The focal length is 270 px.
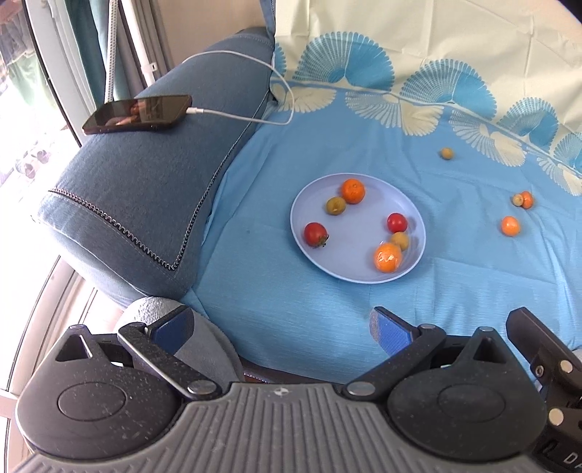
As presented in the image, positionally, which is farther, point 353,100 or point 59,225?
point 353,100

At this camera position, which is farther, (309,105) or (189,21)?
(189,21)

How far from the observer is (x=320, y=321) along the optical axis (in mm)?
309

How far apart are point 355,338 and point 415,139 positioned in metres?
0.451

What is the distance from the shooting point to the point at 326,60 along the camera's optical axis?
0.565m

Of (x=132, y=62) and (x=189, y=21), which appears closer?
(x=132, y=62)

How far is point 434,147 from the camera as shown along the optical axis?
500 millimetres

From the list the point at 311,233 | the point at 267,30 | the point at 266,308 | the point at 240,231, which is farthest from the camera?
the point at 267,30

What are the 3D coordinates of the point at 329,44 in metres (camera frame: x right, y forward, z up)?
(0.114, 0.531, 0.492)

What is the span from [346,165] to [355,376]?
344 millimetres

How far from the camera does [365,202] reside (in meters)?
0.406

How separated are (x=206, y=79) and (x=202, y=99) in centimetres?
6.9

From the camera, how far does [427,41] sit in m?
0.458

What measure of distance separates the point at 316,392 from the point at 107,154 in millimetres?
332

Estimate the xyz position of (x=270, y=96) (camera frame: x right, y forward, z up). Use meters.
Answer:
(-0.033, 0.609, 0.369)

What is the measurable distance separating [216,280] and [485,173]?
0.574m

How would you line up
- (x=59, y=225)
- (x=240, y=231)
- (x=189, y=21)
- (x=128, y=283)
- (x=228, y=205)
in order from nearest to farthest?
(x=59, y=225), (x=128, y=283), (x=240, y=231), (x=228, y=205), (x=189, y=21)

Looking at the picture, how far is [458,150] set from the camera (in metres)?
0.494

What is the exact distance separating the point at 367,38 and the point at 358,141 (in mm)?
307

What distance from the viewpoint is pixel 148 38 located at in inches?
25.37

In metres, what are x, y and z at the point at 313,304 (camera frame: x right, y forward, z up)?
(0.036, 0.320, -0.073)

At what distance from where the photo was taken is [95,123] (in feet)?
0.931

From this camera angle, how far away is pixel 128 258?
244mm
